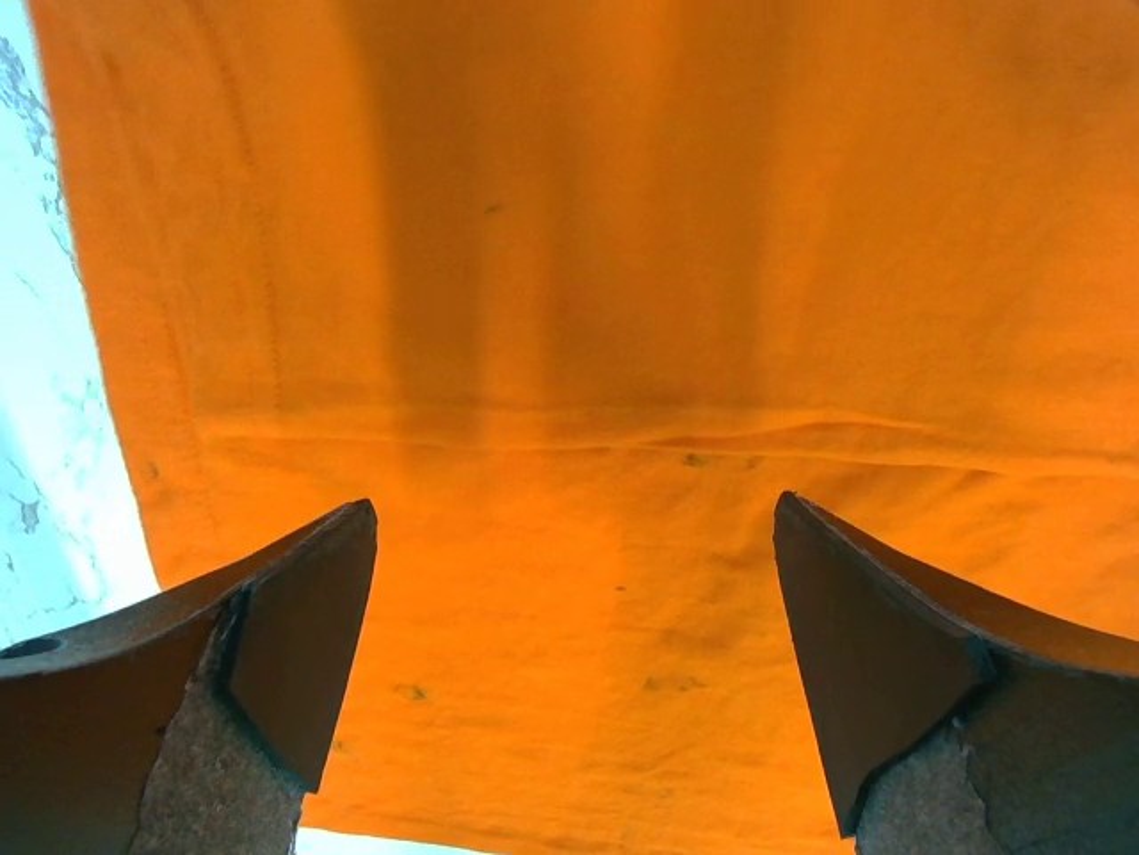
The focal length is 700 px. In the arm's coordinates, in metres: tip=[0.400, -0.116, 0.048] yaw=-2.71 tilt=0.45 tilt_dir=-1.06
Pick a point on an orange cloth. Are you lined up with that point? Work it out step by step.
Orange cloth: pixel (563, 280)
Where the gripper would land: (578, 450)
Offset right in the picture ≈ -0.003 m
Offset up in the picture ≈ 0.044 m
Picture right, in the arm's axes = (cos(yaw), sin(yaw)) = (cos(-2.71), sin(-2.71)) = (-0.908, -0.418)
Picture up, in the arm's axes = (-sin(yaw), cos(yaw)) = (0.418, -0.908)
Move = offset right × picture right + offset up × picture up = -0.003 × (-0.908, -0.418) + 0.044 × (0.418, -0.908) = (0.021, -0.039) m
Goal = tip + move = (0.400, -0.116) + (0.021, -0.039) = (0.421, -0.155) m
Length of the move = √(0.021² + (-0.039)²) = 0.044 m
Lined up (within 0.02 m)? 0.044 ≥ 0.02, so no
